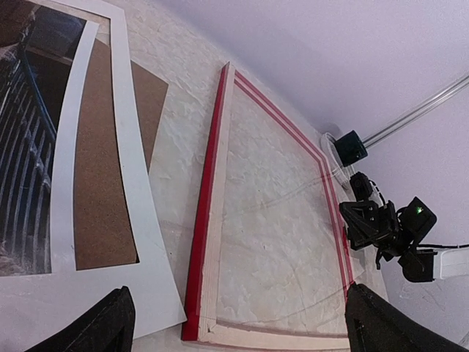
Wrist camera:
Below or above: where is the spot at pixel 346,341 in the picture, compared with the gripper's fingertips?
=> In the picture, the spot at pixel 346,341 is below the gripper's fingertips.
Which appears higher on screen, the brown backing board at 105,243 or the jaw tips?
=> In the picture, the brown backing board at 105,243 appears higher than the jaw tips.
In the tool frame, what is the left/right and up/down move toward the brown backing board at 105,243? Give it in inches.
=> Move 3.5 in left and 0.9 in down.
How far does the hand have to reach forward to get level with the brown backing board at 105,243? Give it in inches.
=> Looks like 2.3 in.
